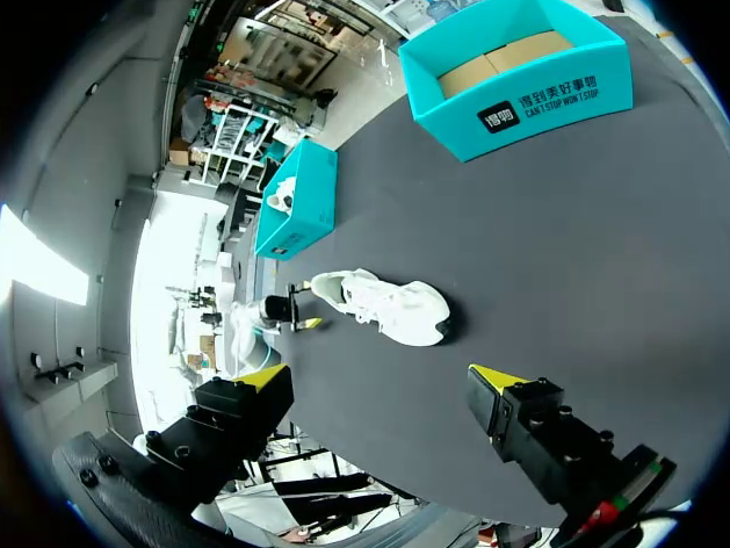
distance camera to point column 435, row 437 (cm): 35.1
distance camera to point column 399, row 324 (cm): 39.3
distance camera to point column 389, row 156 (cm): 55.3
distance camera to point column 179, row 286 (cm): 335.5
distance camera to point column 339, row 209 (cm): 69.0
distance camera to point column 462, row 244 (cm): 37.6
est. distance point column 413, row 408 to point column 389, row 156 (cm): 56.6
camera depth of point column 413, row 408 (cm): 40.0
